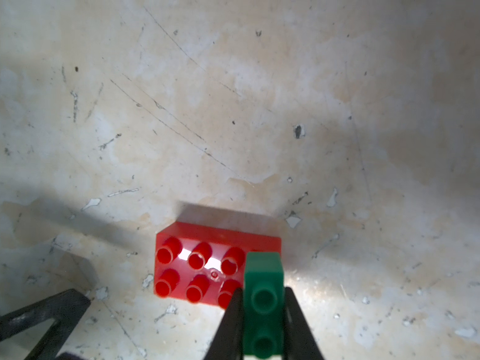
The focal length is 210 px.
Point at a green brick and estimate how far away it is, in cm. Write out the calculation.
Location: (263, 273)
Endpoints: (243, 305), (283, 305)
Size in the image = 283 − 243 = 40 px
True size ≈ 1.5 cm
Depth = focal length × true size ÷ size in the image = 210 × 1.5 ÷ 40 = 7.9 cm
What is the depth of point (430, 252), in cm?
10.7
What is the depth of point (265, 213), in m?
0.112
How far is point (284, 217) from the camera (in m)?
0.111
